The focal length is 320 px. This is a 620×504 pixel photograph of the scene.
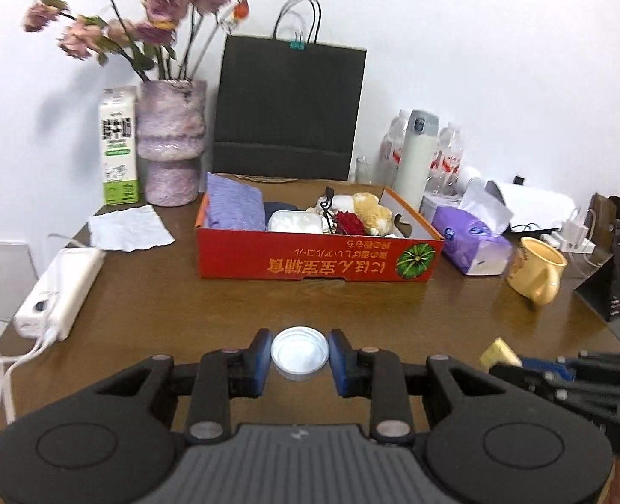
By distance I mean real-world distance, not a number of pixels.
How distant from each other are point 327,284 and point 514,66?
2.501ft

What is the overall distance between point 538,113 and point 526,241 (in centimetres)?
50.8

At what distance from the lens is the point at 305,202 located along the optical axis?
0.58 metres

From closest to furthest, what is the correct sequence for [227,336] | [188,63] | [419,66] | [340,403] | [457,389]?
1. [457,389]
2. [340,403]
3. [227,336]
4. [188,63]
5. [419,66]

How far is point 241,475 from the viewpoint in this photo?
0.146 ft

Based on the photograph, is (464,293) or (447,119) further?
(447,119)

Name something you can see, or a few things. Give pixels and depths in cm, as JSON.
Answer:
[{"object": "white cap", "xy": [299, 353], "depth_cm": 12.5}, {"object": "red box", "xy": [316, 262], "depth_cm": 39.4}, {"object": "brown wooden table", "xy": [154, 305], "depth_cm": 32.4}]

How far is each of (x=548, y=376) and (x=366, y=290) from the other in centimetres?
27.6

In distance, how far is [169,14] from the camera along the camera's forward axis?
32.6 centimetres

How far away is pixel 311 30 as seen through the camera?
1.740ft

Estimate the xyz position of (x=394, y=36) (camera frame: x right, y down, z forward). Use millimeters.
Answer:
(184, -462, 556)

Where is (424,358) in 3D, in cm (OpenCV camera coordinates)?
(12.3, 11.2, 31.3)

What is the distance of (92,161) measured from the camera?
0.58 m

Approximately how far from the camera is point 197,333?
0.986 ft

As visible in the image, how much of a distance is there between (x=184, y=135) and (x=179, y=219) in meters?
0.15

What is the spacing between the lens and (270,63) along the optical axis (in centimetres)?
47.8

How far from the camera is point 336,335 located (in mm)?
126

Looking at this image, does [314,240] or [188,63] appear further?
[188,63]
